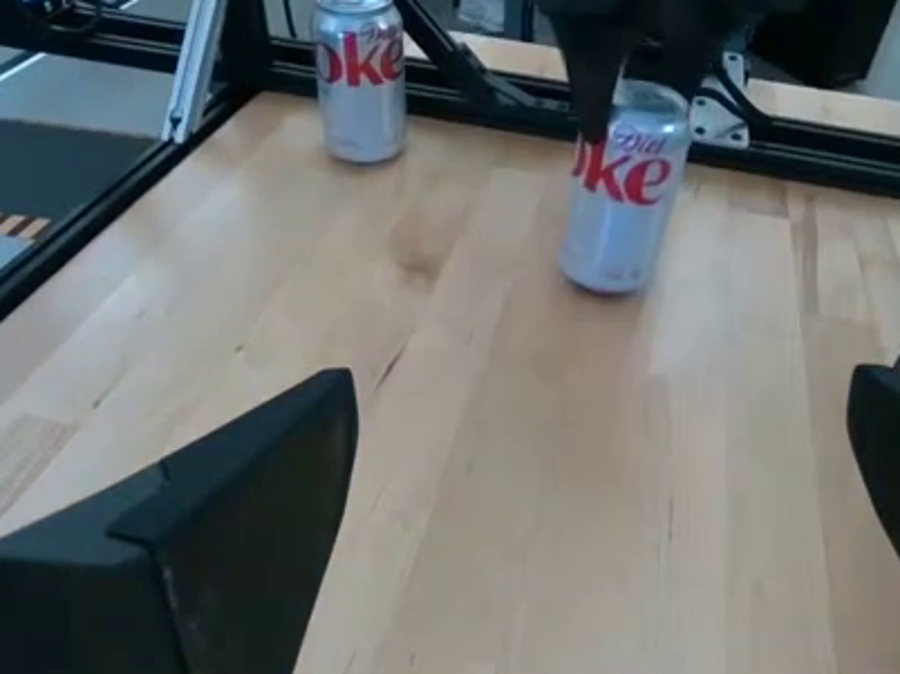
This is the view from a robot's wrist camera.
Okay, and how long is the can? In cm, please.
13.0 centimeters.
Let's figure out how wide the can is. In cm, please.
6.3 centimeters.
